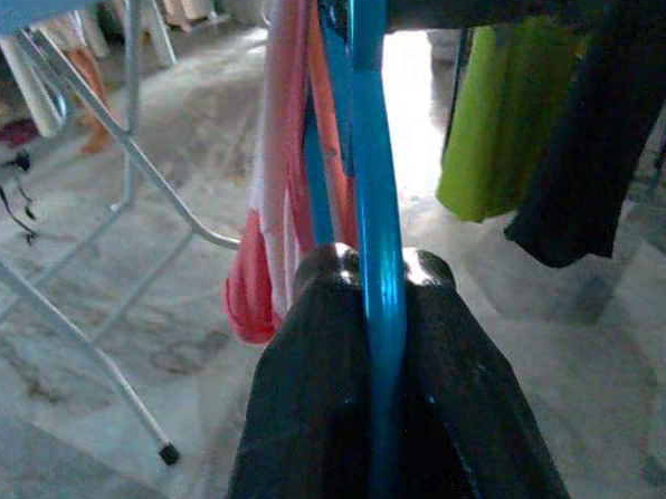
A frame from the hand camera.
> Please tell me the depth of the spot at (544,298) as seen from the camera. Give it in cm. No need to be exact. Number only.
98
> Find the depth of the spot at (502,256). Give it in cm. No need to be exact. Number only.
107
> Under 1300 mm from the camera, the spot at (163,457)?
yes
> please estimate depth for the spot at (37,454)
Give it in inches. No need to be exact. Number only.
31
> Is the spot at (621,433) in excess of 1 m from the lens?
no
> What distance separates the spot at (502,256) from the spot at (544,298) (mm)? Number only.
143
